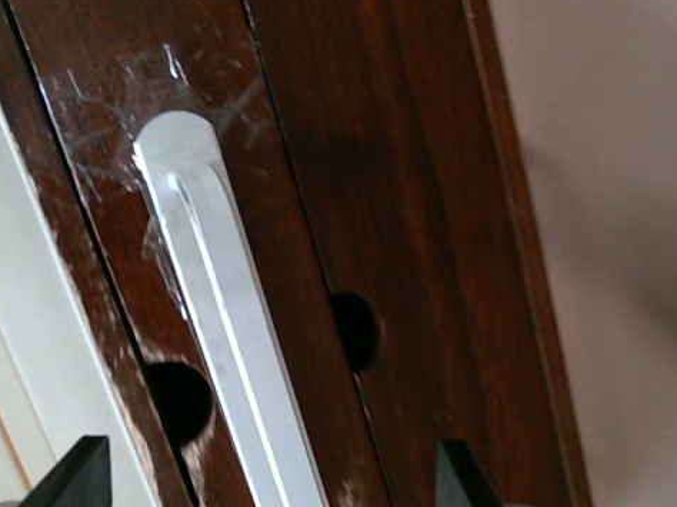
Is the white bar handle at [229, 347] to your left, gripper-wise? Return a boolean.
true
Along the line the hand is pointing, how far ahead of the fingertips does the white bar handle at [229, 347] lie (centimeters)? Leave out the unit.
5.8
